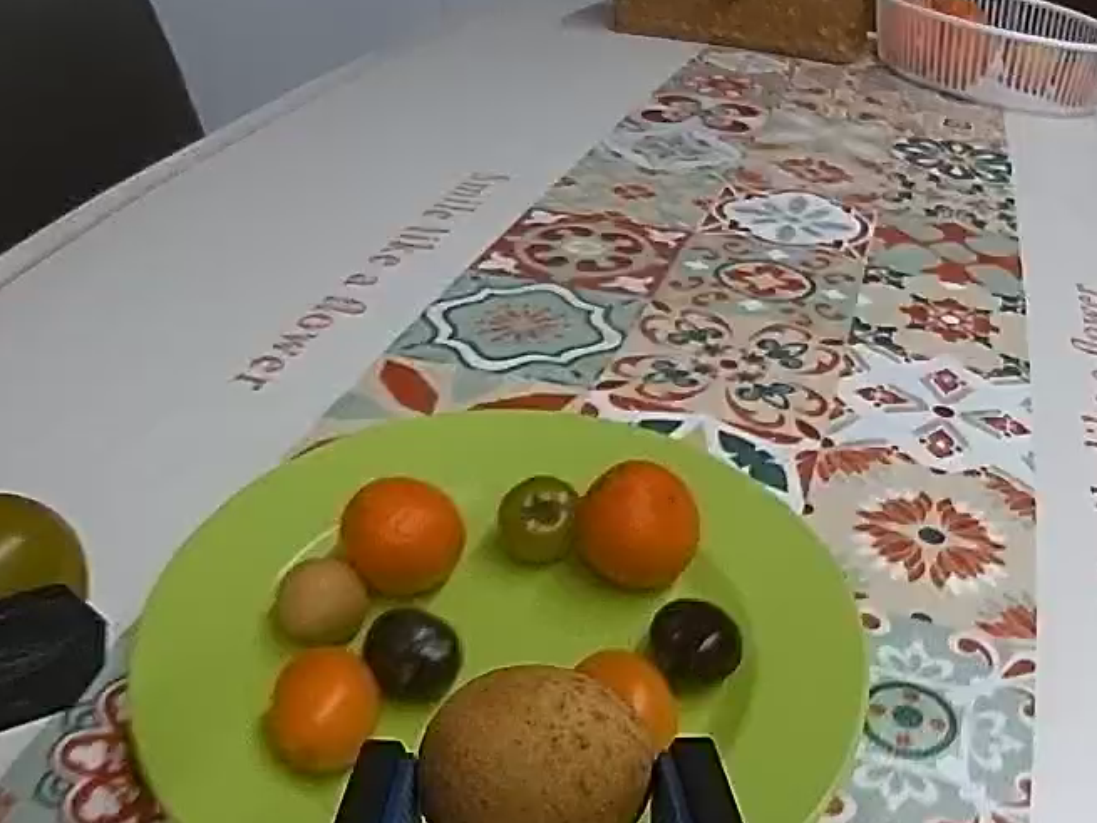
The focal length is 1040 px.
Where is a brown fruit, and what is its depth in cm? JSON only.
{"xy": [535, 771], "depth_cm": 10.8}
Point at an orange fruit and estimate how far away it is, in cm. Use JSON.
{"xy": [404, 537], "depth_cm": 31.2}
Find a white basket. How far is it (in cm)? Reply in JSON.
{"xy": [1027, 52], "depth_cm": 77.5}
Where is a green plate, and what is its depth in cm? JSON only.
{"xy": [786, 718], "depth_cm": 27.8}
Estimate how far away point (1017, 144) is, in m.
0.740
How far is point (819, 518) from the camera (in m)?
0.371
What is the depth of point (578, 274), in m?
0.529
